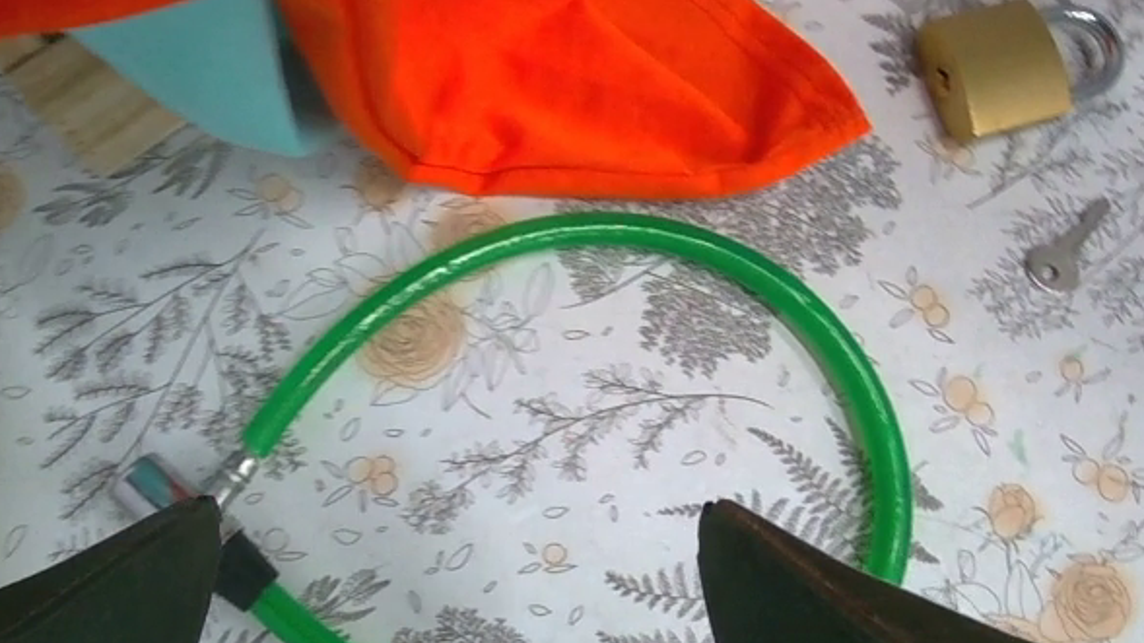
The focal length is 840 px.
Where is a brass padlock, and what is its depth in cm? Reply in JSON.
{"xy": [1003, 88], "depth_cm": 29.5}
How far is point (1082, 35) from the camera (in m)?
0.318
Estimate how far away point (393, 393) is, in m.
0.290
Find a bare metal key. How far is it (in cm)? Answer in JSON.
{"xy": [1053, 259], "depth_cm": 30.3}
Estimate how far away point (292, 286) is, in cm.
29.6
